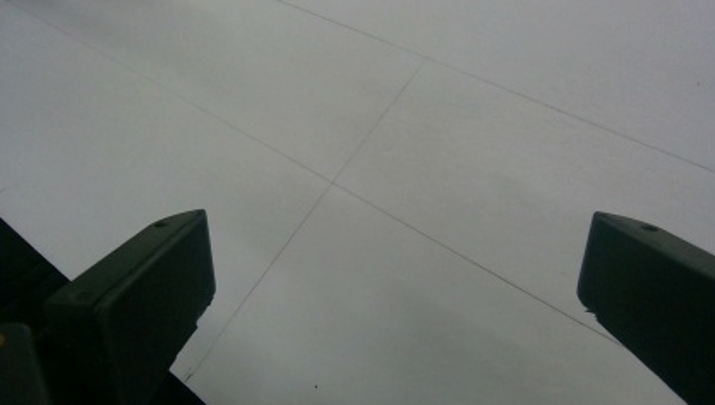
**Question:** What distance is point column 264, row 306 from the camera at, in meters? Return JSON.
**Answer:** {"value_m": 0.166}

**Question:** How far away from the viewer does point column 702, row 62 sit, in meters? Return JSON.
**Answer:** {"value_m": 0.190}

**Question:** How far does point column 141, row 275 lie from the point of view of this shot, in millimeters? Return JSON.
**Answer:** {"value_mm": 65}

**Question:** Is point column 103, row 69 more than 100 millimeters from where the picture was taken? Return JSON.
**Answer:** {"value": true}

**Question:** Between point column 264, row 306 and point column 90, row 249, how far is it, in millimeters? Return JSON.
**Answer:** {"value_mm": 99}

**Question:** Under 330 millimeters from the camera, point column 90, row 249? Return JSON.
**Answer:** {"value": true}

